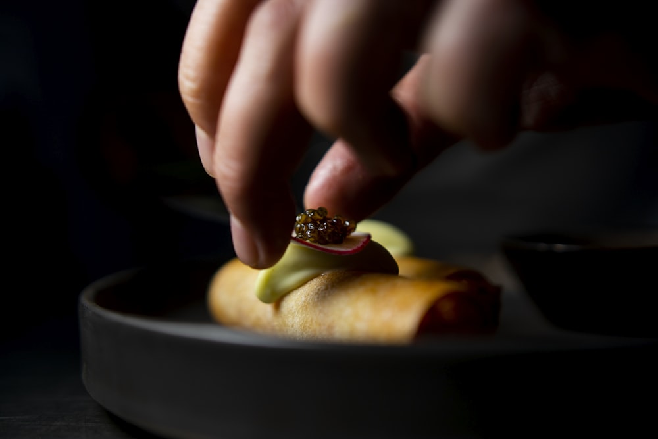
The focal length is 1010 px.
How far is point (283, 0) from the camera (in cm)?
19.9
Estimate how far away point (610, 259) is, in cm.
27.3
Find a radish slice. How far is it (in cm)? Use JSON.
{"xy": [343, 247], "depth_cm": 26.2}
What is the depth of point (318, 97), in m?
0.188
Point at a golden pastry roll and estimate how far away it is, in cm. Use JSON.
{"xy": [362, 303], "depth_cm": 24.8}
